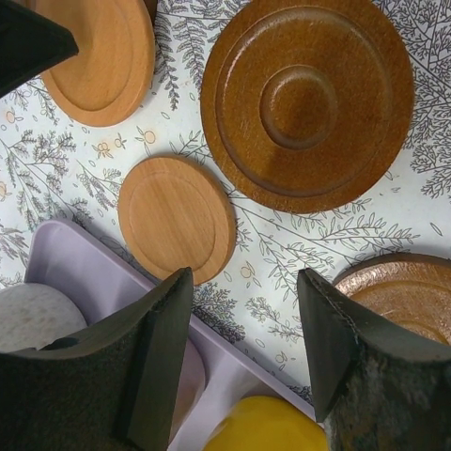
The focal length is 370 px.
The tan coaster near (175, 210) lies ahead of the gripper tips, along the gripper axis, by 8.1cm.
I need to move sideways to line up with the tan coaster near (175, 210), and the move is 4.6cm to the left.
